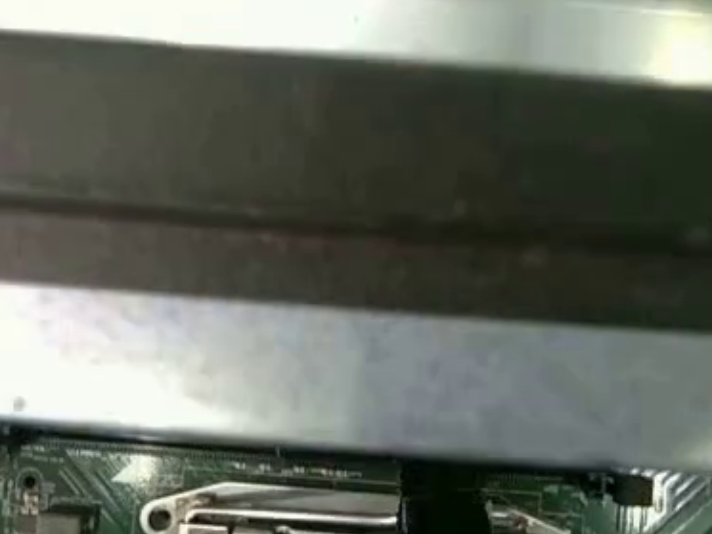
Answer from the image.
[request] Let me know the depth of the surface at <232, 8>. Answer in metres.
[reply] 0.215
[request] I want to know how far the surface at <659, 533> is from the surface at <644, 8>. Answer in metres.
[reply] 0.141
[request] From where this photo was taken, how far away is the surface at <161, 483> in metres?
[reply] 0.186
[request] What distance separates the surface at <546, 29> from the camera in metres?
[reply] 0.211
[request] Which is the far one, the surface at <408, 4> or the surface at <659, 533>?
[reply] surface at <408, 4>
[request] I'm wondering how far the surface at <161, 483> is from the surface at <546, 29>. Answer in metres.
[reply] 0.158
